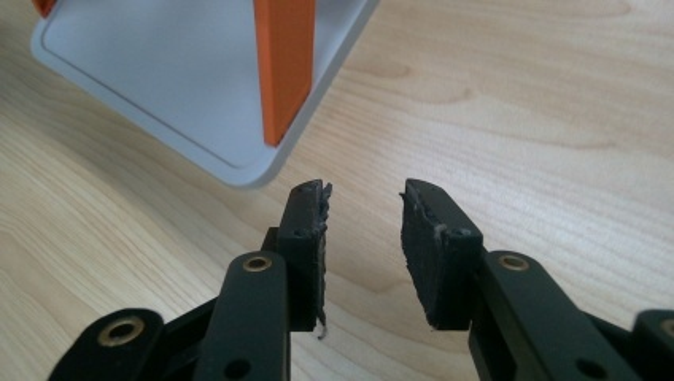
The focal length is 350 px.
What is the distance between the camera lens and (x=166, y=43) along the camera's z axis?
0.738 ft

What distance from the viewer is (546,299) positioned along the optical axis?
0.198 ft

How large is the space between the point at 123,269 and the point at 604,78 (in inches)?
10.90

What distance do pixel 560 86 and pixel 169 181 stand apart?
218 mm

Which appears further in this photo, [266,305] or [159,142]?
[159,142]

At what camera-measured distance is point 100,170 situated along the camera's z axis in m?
0.233

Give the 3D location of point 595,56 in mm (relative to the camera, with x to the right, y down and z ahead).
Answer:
(117, -61, 155)

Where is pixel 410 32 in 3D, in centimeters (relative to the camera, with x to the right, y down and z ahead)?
(4.0, -8.5, 18.4)

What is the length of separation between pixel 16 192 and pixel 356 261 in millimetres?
263

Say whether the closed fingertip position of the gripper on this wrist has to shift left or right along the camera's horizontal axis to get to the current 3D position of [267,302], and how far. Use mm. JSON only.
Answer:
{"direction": "left", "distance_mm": 21}

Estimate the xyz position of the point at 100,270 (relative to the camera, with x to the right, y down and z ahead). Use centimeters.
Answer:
(-15.0, 5.1, 21.8)

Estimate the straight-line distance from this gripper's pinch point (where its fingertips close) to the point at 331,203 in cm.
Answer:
6.9

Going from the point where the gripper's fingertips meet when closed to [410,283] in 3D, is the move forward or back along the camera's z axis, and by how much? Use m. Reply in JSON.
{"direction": "forward", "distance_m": 0.049}

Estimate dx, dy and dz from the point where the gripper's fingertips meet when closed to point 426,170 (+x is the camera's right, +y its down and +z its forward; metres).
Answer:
(0.035, -0.016, 0.057)

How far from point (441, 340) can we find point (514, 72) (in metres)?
0.130

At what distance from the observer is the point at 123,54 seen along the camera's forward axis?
0.236 m

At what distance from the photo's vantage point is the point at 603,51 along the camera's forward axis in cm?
15.4

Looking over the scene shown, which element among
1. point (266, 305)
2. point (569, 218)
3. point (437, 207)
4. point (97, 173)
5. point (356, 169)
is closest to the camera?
point (266, 305)

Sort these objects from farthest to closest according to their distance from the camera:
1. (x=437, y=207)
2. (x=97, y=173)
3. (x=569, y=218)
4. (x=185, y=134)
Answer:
(x=97, y=173) > (x=185, y=134) > (x=569, y=218) > (x=437, y=207)

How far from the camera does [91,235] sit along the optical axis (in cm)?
22.6

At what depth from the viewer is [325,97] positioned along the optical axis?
0.193 metres

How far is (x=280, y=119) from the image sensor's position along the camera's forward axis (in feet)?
0.565

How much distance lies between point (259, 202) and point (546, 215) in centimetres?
14.1

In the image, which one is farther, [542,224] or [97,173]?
[97,173]

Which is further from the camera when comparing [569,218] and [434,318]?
[569,218]

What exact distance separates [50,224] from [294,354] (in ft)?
0.655

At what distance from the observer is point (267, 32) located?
13.6 cm
